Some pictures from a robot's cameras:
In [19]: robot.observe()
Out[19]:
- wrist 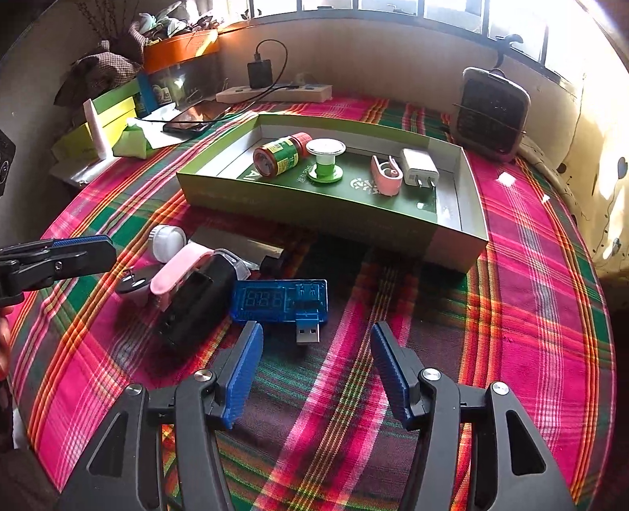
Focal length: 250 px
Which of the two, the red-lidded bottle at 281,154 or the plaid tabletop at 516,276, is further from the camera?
the red-lidded bottle
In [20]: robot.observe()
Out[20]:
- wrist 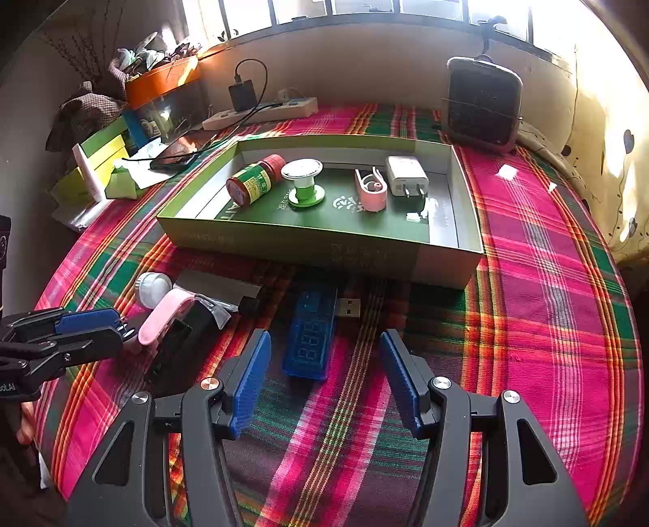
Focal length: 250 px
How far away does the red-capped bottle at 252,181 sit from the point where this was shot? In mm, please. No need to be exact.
~205 mm
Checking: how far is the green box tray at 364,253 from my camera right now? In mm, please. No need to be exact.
~141 mm
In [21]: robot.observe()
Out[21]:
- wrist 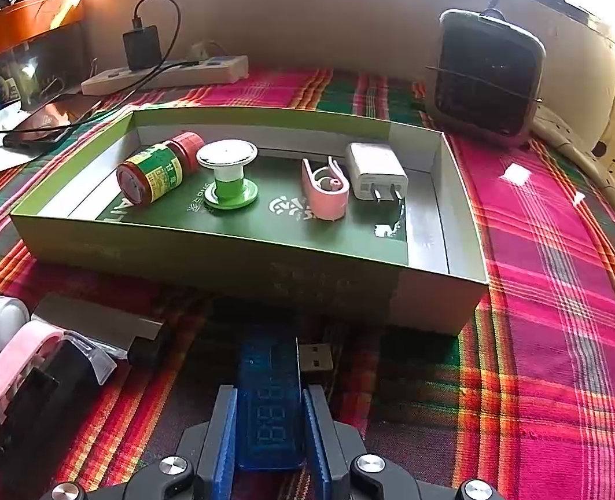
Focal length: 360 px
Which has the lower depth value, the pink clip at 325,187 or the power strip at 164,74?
the pink clip
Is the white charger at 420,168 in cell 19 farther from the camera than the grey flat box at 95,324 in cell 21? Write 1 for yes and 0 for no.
1
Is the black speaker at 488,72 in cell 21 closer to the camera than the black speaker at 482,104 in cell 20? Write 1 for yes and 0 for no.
0
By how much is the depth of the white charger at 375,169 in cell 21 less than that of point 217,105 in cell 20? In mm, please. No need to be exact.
342 mm
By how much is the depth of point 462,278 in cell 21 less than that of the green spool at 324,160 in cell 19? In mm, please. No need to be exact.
76 mm
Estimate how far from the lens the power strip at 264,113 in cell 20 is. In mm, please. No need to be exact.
~407 mm
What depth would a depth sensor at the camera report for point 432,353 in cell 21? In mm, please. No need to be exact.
~142 mm
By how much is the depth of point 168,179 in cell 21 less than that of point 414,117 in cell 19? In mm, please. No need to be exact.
172 mm
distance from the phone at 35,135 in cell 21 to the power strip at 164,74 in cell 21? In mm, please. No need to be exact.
~200 mm
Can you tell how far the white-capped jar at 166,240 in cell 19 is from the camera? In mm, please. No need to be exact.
~149 mm
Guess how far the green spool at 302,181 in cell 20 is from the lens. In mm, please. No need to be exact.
~192 mm
